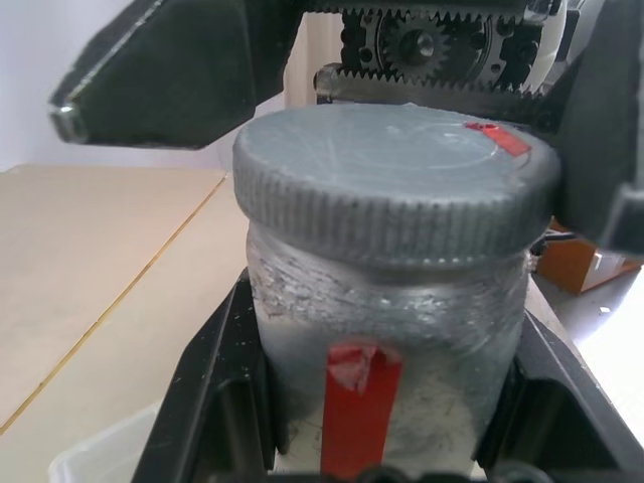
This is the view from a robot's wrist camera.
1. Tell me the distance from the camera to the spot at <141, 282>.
36.7 centimetres
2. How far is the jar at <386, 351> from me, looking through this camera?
5.4 centimetres
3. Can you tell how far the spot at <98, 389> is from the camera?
26.1 centimetres
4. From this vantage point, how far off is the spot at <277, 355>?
6.1 centimetres
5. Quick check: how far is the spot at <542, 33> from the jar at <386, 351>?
8.4 centimetres
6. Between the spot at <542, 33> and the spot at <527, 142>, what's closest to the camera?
the spot at <527, 142>
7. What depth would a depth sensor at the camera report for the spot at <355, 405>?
5.8 centimetres
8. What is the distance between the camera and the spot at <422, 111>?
7.6 centimetres
